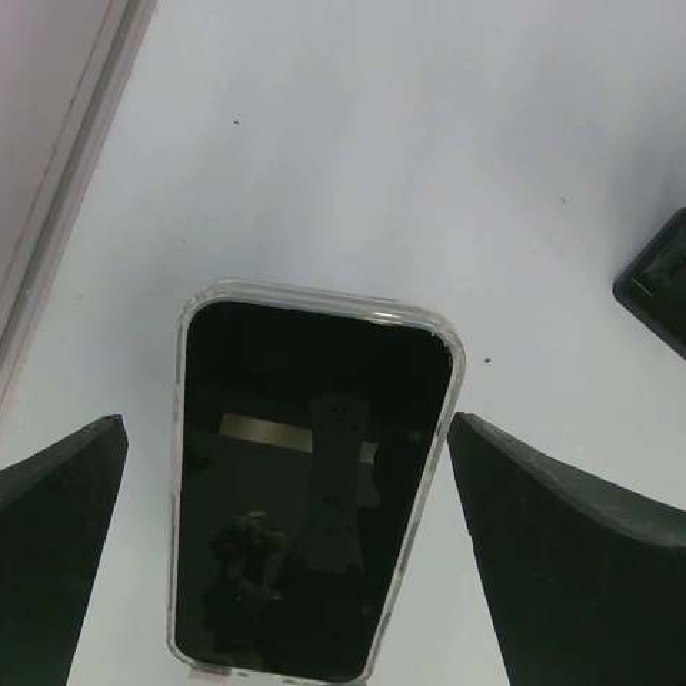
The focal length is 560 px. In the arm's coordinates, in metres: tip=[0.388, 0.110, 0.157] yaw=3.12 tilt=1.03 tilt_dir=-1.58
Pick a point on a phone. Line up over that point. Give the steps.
Phone: pixel (315, 486)
Where the gripper would land: (287, 414)
Offset right in the picture ≈ 0.007 m
Offset up in the picture ≈ -0.021 m
Picture right, in the arm's axes = (cos(yaw), sin(yaw)) = (cos(3.12), sin(3.12)) = (-1.000, 0.022)
Picture up, in the arm's axes = (-sin(yaw), cos(yaw)) = (-0.022, -1.000)
Move = offset right * picture right + offset up * picture up = 0.007 * (-1.000, 0.022) + (-0.021) * (-0.022, -1.000) = (-0.007, 0.021) m
Goal = tip + move = (0.388, 0.110) + (-0.007, 0.021) = (0.381, 0.131) m
Length of the move = sqrt((-0.007)^2 + 0.021^2) = 0.022 m
Already lined up (within 0.02 m)? 0.022 >= 0.02, so no
